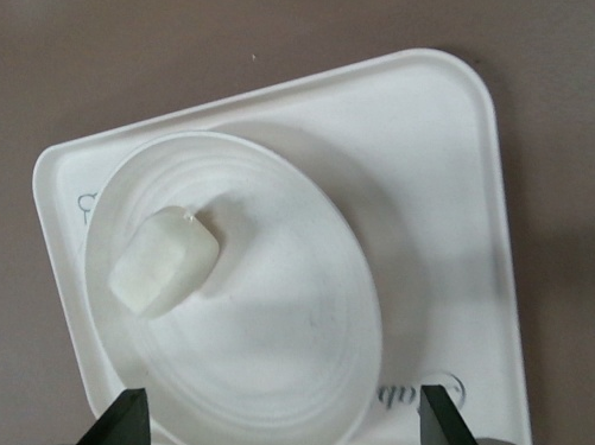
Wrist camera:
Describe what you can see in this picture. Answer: A white, rounded, bun-like item sits on a white plate, which rests on a white tray on a brown surface, with dark gripper fingers at the bottom edge.
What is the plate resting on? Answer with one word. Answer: tray
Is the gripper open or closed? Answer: open
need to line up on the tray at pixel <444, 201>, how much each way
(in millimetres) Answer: The gripper is lined up with the tray at pixel <444, 201> once it moves 72 mm right and 66 mm up.
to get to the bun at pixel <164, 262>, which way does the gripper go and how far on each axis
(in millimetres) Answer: In the end effector's own frame, reaching the bun at pixel <164, 262> takes a move of 69 mm left, 31 mm up and 86 mm forward.
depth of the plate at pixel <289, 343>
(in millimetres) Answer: Relative to the camera, the plate at pixel <289, 343> sits at a depth of 268 mm.
